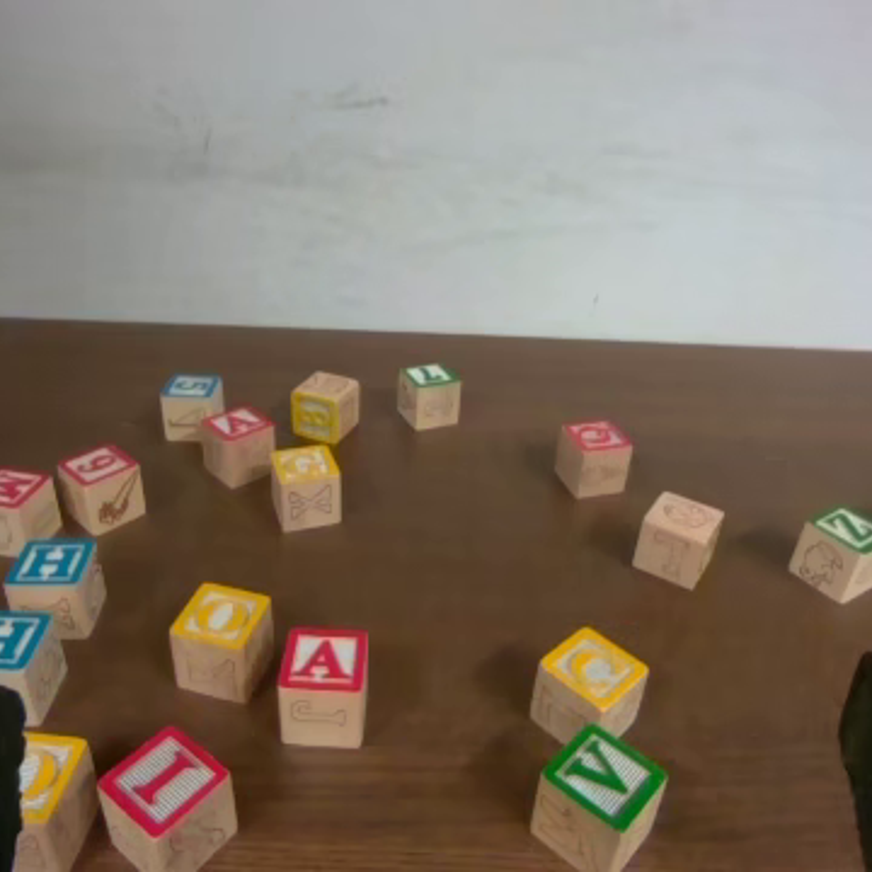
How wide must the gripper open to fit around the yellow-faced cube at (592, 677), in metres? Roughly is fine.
approximately 0.04 m
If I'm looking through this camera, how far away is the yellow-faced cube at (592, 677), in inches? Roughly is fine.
approximately 11 in
